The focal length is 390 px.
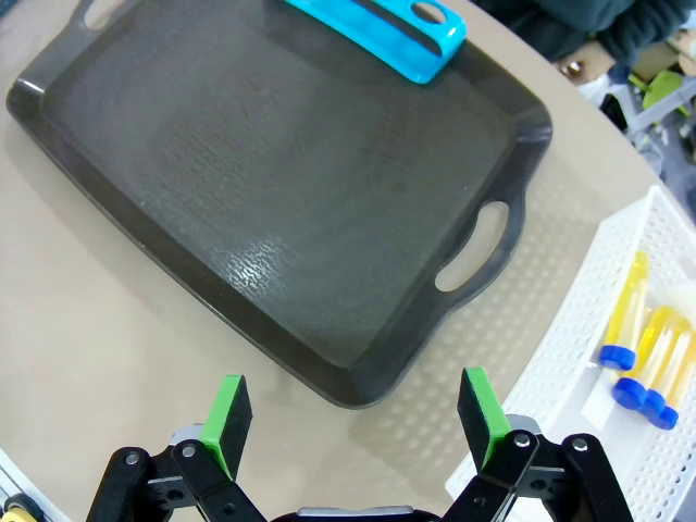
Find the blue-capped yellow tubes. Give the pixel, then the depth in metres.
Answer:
(629, 312), 0.271 metres

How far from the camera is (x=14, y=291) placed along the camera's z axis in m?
0.226

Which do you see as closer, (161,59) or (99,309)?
(99,309)

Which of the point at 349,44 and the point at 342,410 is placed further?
the point at 349,44

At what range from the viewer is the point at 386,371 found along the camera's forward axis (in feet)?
0.798

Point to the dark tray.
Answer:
(251,163)

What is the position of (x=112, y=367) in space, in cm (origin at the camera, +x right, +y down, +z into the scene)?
(-16.3, 6.8, 23.4)

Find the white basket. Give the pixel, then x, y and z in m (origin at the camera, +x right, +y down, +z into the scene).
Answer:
(564, 369), at (0.141, 0.065, 0.225)

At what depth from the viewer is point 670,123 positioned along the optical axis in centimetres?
153.8

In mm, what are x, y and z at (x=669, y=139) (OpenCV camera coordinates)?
(1753, -707, 1560)

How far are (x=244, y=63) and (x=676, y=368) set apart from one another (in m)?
0.468

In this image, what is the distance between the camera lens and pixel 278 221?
0.857 feet

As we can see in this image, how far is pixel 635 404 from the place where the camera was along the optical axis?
26.4 centimetres

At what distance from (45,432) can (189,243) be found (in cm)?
19.0

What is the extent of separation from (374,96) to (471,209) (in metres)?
0.114

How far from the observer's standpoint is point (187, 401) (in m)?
0.240

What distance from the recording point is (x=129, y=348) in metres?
0.238

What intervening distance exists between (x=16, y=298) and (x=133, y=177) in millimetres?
136

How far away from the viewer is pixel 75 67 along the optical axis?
25.3cm
